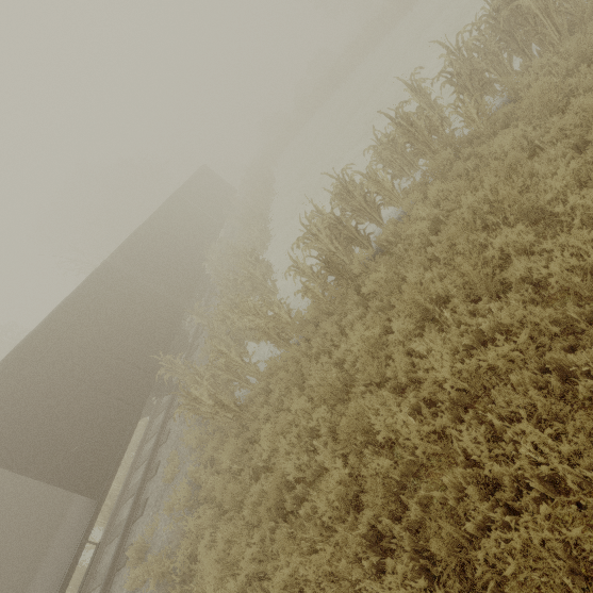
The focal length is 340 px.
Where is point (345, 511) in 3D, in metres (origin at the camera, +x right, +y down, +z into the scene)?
(0.62, 2.74, 4.46)

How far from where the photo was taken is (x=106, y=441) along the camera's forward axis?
9.01 metres

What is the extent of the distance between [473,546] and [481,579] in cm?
29

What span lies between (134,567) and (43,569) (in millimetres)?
2757

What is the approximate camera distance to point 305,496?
18.4 ft

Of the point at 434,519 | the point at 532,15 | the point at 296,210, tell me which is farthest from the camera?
the point at 296,210

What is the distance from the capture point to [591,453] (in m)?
2.88

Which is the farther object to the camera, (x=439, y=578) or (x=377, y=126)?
(x=377, y=126)

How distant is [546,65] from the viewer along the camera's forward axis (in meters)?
6.44

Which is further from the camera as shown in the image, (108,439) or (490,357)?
(108,439)

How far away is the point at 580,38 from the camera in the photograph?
20.1 feet

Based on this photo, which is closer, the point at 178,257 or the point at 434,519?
the point at 434,519

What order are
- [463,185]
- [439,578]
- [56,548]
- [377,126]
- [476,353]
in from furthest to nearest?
[377,126], [56,548], [463,185], [476,353], [439,578]

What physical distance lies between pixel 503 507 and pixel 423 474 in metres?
1.06

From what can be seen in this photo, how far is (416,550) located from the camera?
12.3 ft

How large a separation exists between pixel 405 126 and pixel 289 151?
28.0 meters

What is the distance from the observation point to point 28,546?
9292 mm

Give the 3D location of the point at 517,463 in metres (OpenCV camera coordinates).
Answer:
(2.01, 1.51, 3.15)

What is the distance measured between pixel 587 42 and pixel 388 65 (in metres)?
18.2

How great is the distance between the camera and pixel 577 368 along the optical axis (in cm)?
328

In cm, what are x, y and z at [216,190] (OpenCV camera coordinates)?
(-652, -870, 2743)

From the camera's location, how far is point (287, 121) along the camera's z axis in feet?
113
